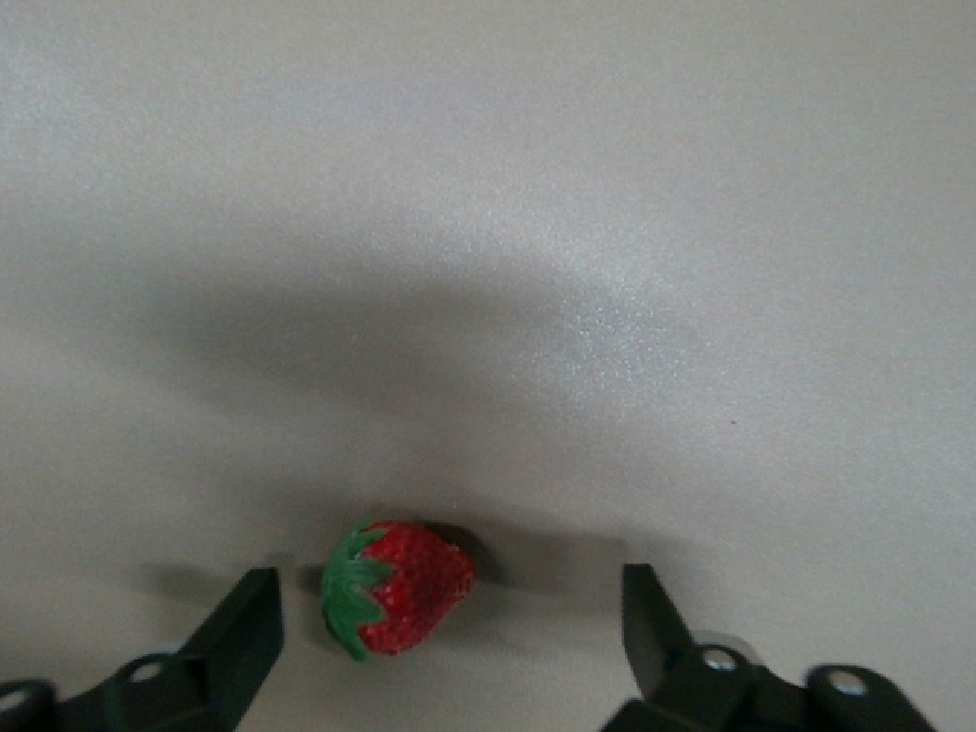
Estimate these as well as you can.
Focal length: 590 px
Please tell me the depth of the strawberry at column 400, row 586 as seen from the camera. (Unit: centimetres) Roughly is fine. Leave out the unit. 13
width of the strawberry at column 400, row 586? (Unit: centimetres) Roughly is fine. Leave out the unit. 3
